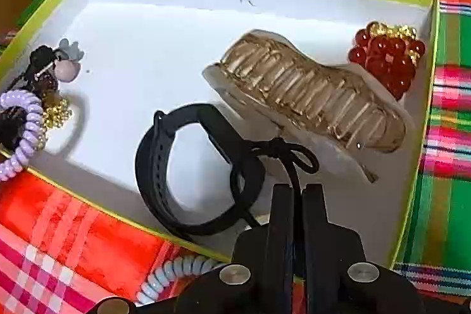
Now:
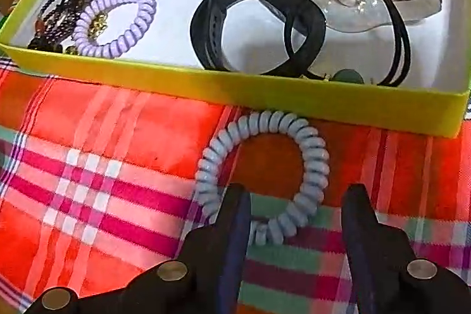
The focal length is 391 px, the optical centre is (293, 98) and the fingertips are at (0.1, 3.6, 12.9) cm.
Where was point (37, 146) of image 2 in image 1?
[0, 231]
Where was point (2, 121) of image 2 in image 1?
out of view
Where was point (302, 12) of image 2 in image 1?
[242, 161]
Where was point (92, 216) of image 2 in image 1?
out of view
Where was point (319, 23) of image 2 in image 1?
[257, 174]
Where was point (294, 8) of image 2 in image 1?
[236, 155]
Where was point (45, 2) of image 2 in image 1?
[12, 79]
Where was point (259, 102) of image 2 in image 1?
[193, 247]
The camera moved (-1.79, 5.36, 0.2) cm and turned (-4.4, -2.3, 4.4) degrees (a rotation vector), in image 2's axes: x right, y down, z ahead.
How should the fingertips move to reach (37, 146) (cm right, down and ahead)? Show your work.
In image 1: (0, 231)
Lens distortion: too large to triangulate
Depth ≈ 19.2 cm
Right of the camera ≈ -15.0 cm
Down from the camera ≈ 2.8 cm
Offset = (right, down, depth) - fingertips = (-15.0, 2.8, 19.2) - (0.1, 3.6, 12.9) = (-15.1, -0.8, 6.3) cm
Would the fingertips close on that exact spot? no
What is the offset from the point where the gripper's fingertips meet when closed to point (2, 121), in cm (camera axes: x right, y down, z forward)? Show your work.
In image 1: out of view, so can't triangulate
Depth ≈ 21.2 cm
Right of the camera ≈ -19.8 cm
Down from the camera ≈ 1.6 cm
Offset = (right, down, depth) - fingertips = (-19.8, 1.6, 21.2) - (0.1, 3.6, 12.9) = (-19.9, -2.0, 8.3) cm
Would the fingertips close on that exact spot? no
